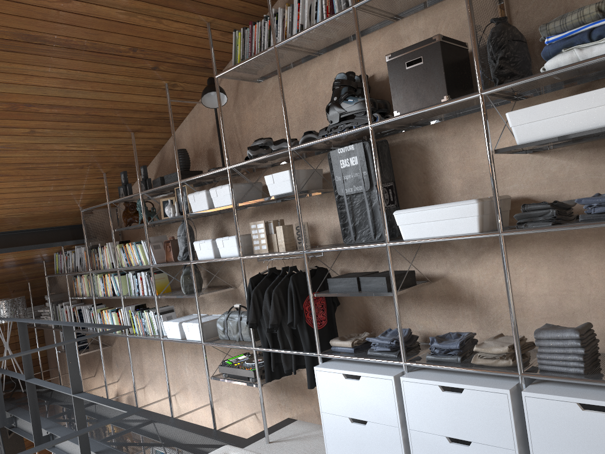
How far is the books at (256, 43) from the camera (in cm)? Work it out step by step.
Edge pixels: (253, 24), (252, 57)
Physical size: about 20.4 cm
Size in the image = sqrt((253 - 252)^2 + (57 - 24)^2) = 33 px
Focal length: about 520 px
Distance from the camera = focal length * physical size / size in the image = 520 * 20.4 / 33 = 321.5 cm
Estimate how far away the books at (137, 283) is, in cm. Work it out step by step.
Edge pixels: (138, 271), (138, 296)
Physical size: about 21.5 cm
Size in the image = 296 - 271 = 25 px
Distance from the camera = focal length * physical size / size in the image = 520 * 21.5 / 25 = 447.2 cm
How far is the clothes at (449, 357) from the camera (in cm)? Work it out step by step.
Edge pixels: (426, 360), (472, 353)
Physical size: about 22.4 cm
Size in the image = sqrt((472 - 426)^2 + (360 - 353)^2) = 47 px
Distance from the camera = focal length * physical size / size in the image = 520 * 22.4 / 47 = 247.8 cm
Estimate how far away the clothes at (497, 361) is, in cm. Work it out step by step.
Edge pixels: (471, 360), (530, 359)
Physical size: about 26.1 cm
Size in the image = sqrt((530 - 471)^2 + (360 - 359)^2) = 59 px
Distance from the camera = focal length * physical size / size in the image = 520 * 26.1 / 59 = 230.0 cm
